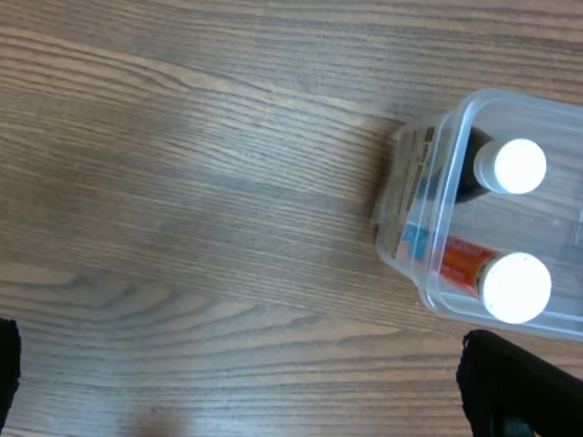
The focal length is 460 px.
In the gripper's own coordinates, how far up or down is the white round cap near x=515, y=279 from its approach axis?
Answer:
Down 6.6 cm.
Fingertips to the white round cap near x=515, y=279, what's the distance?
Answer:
Roughly 18.2 cm.
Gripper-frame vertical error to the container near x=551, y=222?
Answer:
Down 12.2 cm.
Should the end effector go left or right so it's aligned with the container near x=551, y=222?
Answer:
Right.
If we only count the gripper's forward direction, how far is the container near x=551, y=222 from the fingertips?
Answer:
Roughly 25.1 cm.
